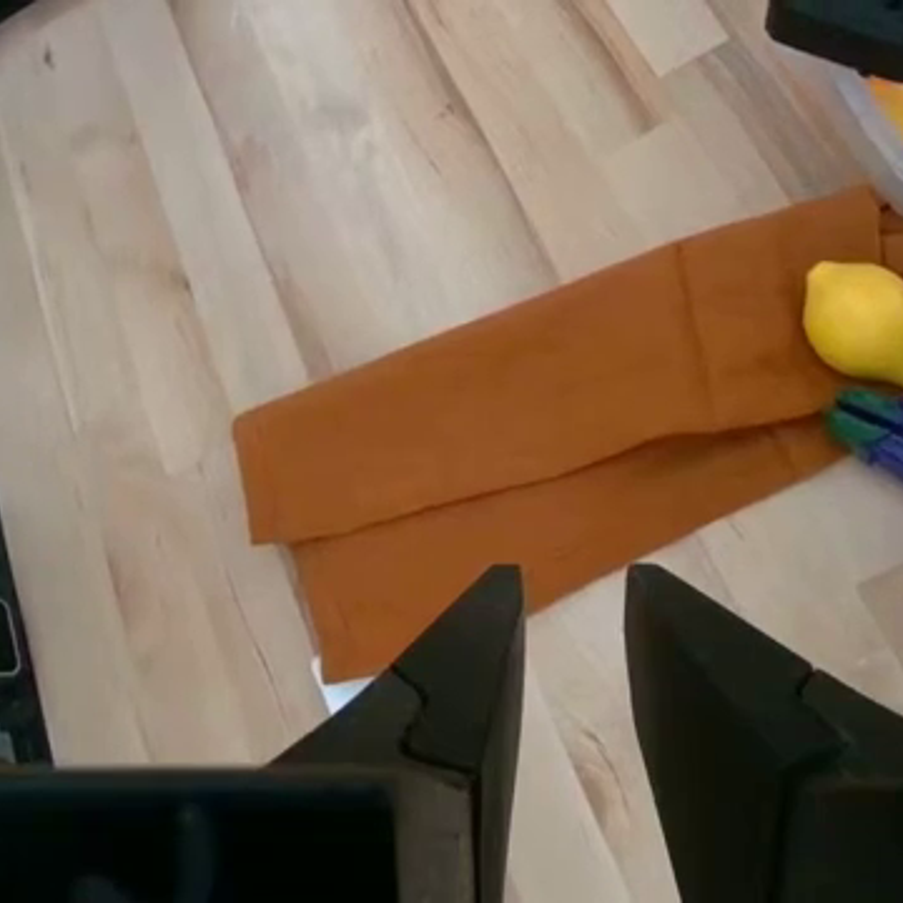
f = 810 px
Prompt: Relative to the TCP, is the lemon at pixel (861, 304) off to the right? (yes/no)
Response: Yes.

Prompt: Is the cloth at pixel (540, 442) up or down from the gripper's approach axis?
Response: Down.

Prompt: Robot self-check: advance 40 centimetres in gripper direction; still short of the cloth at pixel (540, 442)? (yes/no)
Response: No.

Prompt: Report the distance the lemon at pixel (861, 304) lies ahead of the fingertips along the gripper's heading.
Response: 0.235 metres.

